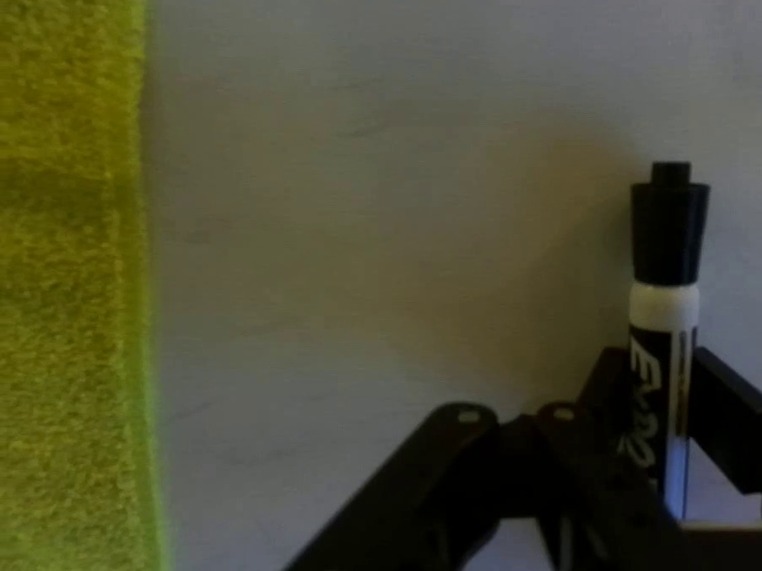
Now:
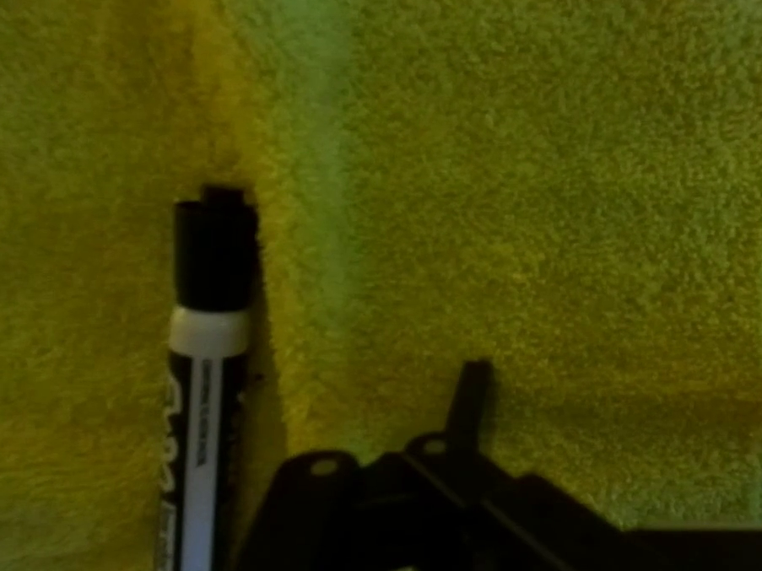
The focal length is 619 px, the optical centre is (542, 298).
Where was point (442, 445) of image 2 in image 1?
on the gripper
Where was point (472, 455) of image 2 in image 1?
on the gripper
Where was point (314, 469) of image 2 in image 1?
on the gripper
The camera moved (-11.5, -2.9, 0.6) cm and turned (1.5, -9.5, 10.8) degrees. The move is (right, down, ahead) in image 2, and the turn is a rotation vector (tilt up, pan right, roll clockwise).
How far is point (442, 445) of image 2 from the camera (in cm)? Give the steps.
Match in image 1: it moves with the camera, so can't triangulate
Estimated depth: about 11.4 cm
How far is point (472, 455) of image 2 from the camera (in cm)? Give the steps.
Match in image 1: it moves with the camera, so can't triangulate
Estimated depth: about 11.2 cm
